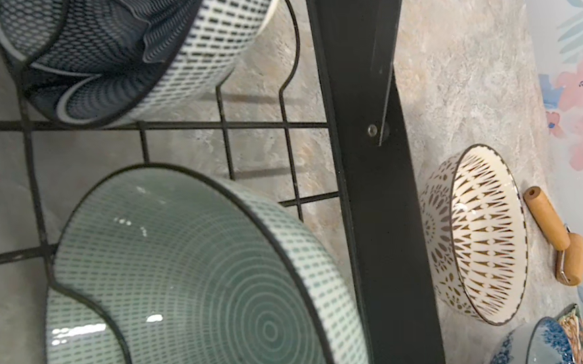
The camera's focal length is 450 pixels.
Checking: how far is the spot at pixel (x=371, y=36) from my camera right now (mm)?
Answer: 226 millimetres
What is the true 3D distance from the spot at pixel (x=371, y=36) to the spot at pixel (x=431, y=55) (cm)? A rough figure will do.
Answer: 18 centimetres
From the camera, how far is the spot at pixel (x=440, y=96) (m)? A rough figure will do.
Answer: 0.38 metres
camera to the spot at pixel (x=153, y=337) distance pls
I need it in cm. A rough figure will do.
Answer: 16 centimetres
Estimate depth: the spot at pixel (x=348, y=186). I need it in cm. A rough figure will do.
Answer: 25 centimetres
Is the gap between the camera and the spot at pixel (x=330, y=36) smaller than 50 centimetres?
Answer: yes
